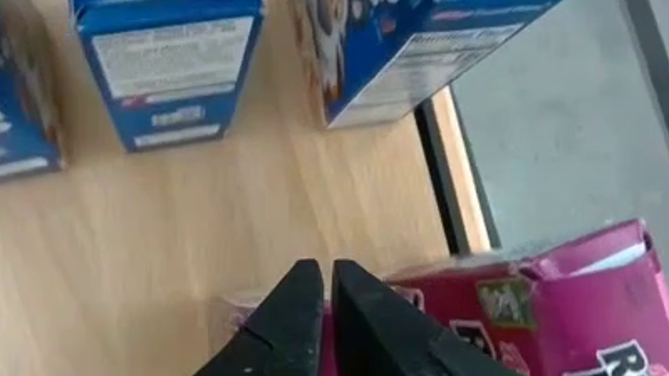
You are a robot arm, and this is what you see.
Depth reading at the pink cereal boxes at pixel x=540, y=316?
125 mm

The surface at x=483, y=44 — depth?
173 mm

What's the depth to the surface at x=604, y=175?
1349 mm

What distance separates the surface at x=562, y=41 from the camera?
1396 mm

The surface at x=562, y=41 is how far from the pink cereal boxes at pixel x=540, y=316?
1423 mm

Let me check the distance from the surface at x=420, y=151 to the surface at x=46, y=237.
167 mm

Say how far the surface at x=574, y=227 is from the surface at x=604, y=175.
158 mm

